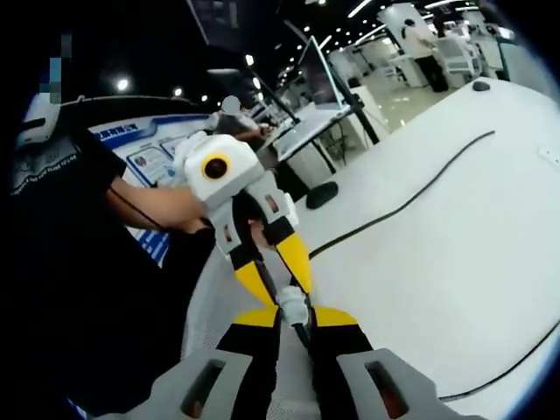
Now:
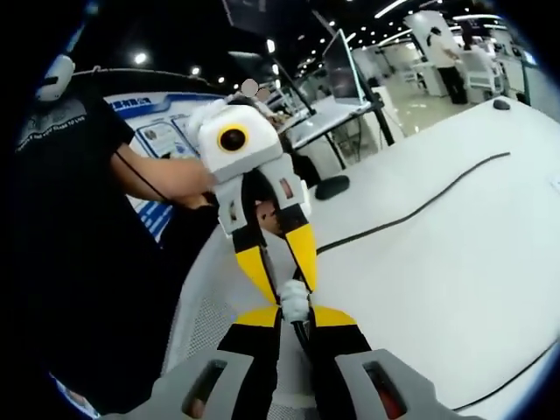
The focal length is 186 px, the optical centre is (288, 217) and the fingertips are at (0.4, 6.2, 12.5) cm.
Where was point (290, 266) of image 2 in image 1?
[286, 274]
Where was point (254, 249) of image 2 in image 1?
[250, 265]
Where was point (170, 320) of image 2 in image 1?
[180, 342]
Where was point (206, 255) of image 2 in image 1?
[208, 275]
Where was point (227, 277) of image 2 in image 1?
[229, 294]
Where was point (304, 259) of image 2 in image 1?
[297, 265]
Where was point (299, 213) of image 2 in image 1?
[286, 224]
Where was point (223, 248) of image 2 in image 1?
[223, 268]
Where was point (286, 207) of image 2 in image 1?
[274, 221]
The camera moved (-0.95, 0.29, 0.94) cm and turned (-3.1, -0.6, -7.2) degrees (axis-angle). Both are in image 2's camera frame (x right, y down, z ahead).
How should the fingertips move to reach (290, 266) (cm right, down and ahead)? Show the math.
Match in image 1: (286, 274)
Lens distortion: small
With the camera's turn undone = (286, 274) rotated by (3.1, 0.6, 7.2) degrees = (282, 263)
Disparity in x = 282 - 290 = -8 px, too small to triangulate
Depth by eye ≈ 34.2 cm
Right of the camera ≈ 0.3 cm
Down from the camera ≈ 9.2 cm
Offset = (right, down, depth) - fingertips = (0.3, 9.2, 34.2) - (0.4, 6.2, 12.5) = (-0.1, 3.0, 21.7) cm
Would closing now pinch that exact spot? no
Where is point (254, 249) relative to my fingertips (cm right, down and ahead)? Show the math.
Match in image 1: (250, 265)
Lens distortion: small
With the camera's turn undone = (250, 265) rotated by (3.1, 0.6, 7.2) degrees = (247, 249)
Disparity in x = 247 - 254 = -7 px, too small to triangulate
Depth by eye ≈ 14.8 cm
Right of the camera = (x - centre x) × depth / focal length = (254 - 288) × 14.8 / 186 = -2.7 cm
Down from the camera = (y - centre y) × depth / focal length = (249 - 217) × 14.8 / 186 = 2.5 cm
Offset = (right, down, depth) - fingertips = (-2.7, 2.5, 14.8) - (0.4, 6.2, 12.5) = (-3.1, -3.7, 2.3) cm
Would closing now pinch that exact spot? no
